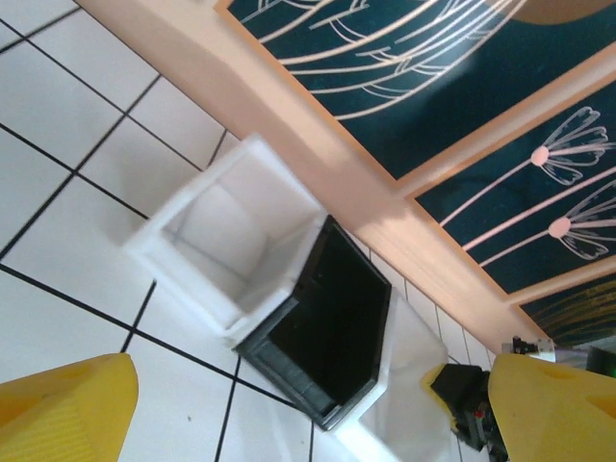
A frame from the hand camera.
nearer to lens (pixel 352,316 / pixel 77,272) - Pixel 77,272.
depth at pixel 248,44 - 431 mm.
Euclidean pixel 317,155–pixel 98,33 - 290 mm.
depth offset pixel 504,268 relative to pixel 577,92 - 219 mm.
depth order pixel 98,33 vs pixel 317,155 - farther - Pixel 317,155.
real distance pixel 504,268 to pixel 77,272 - 638 mm.
